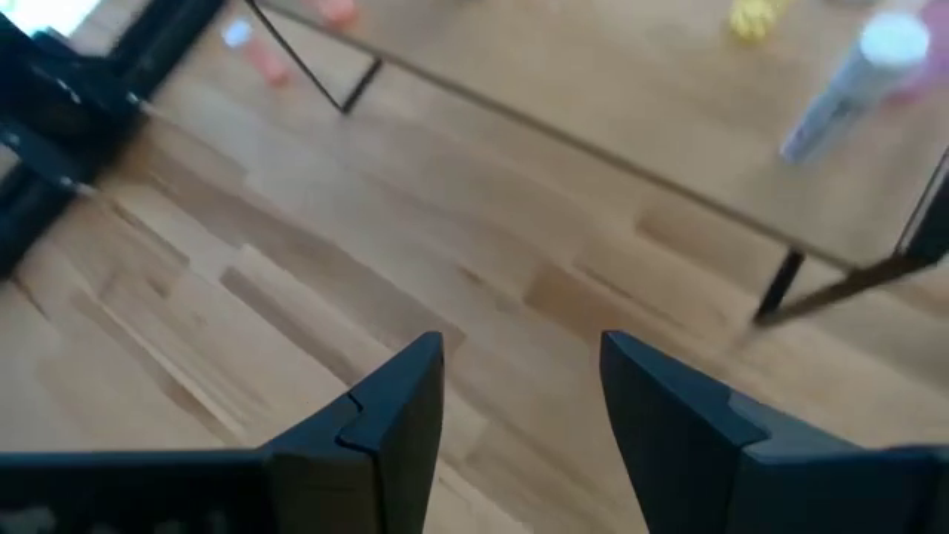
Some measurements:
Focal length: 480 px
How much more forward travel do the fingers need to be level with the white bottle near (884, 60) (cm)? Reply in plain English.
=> Along the tool axis, the white bottle near (884, 60) sits beyond the tool tip by 6.3 centimeters.
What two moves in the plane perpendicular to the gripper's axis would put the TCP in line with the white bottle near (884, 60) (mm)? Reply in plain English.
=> The in-plane displacement from the gripper axis to the white bottle near (884, 60) amounts to 112 millimeters right and 64 millimeters up.
